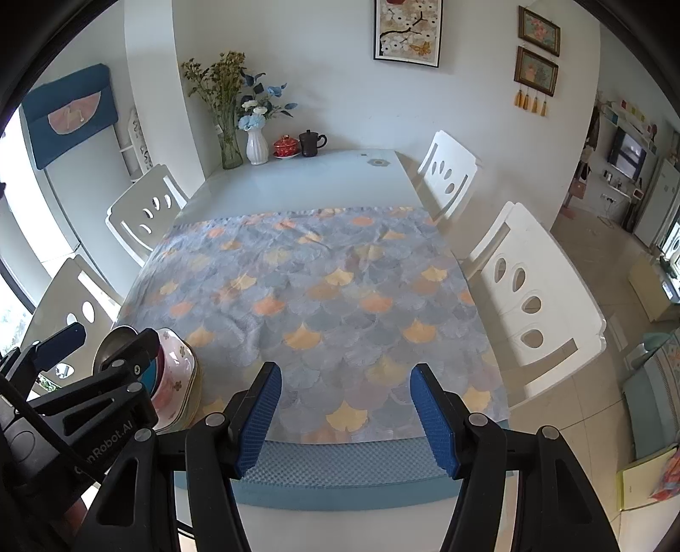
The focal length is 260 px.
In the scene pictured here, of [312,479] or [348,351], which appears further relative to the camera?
[348,351]

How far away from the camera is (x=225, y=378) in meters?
0.378

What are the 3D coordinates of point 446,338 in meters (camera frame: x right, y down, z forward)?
(0.178, 0.063, 0.417)

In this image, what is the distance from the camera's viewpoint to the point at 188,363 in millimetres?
346

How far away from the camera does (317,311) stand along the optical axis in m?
0.460

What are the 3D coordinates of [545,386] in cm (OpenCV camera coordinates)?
(34.9, 14.6, 33.2)

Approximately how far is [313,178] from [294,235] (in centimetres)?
34.0

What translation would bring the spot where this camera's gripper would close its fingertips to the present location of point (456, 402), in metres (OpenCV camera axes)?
(0.042, 0.001, -0.043)

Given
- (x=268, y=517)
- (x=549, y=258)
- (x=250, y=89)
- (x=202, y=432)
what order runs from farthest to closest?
(x=250, y=89) → (x=549, y=258) → (x=268, y=517) → (x=202, y=432)

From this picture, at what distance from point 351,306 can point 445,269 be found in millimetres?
222

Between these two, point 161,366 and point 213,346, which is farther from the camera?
point 213,346

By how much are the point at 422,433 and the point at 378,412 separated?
0.235ft

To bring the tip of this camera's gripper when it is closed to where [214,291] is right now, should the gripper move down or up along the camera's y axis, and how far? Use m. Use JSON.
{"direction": "up", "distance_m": 0.057}

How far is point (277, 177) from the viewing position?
842mm

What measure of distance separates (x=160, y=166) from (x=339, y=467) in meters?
1.068

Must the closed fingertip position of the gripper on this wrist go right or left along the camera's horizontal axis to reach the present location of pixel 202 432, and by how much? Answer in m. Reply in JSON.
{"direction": "left", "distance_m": 0.046}

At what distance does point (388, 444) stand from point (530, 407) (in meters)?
1.181

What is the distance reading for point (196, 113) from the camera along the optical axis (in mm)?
699

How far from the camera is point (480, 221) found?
1276mm

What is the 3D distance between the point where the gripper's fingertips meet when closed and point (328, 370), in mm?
270

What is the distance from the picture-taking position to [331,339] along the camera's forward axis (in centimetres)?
42.4

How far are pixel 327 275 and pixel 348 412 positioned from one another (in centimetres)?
27.1

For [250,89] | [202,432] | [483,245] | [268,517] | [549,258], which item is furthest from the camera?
[250,89]

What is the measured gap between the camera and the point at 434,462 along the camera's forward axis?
293mm

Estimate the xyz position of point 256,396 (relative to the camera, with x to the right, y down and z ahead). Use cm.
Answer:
(-3.2, 3.5, 9.0)

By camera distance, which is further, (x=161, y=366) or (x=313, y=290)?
(x=313, y=290)

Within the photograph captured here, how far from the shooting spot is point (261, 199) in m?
0.739
